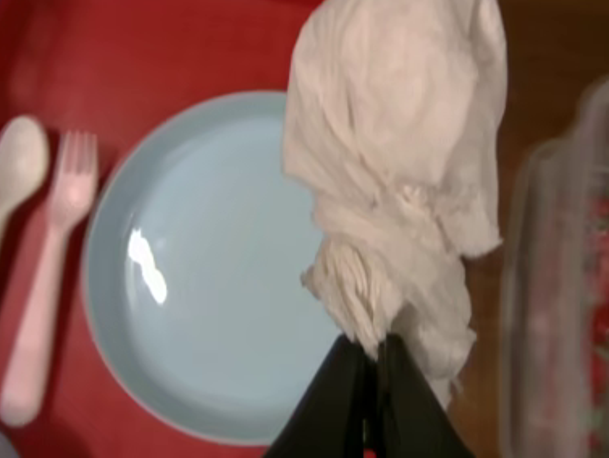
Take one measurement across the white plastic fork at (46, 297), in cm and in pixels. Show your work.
Actual size ≈ 15.9 cm
Edge pixels: (15, 427), (86, 133)
Apparent size = √((86 - 15)² + (427 - 133)²) = 302 px
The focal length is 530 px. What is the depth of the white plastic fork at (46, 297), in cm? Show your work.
Depth = focal length × actual size / apparent size = 530 × 15.9 / 302 = 27.9 cm
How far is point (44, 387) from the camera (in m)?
0.275
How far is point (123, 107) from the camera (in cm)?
31.5
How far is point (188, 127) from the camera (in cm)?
30.1
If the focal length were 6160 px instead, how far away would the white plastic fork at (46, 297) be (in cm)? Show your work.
Depth = focal length × actual size / apparent size = 6160 × 15.9 / 302 = 324.3 cm
